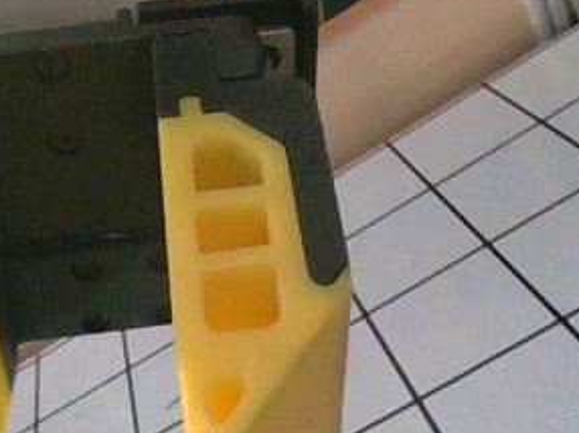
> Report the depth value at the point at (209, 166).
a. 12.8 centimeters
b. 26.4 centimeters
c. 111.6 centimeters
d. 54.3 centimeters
a
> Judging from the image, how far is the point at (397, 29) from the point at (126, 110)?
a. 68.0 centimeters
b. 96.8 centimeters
a
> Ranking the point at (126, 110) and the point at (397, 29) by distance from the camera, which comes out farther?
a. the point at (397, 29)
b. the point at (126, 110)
a
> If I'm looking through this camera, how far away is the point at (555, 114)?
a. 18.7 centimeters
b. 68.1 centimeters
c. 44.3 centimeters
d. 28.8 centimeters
b
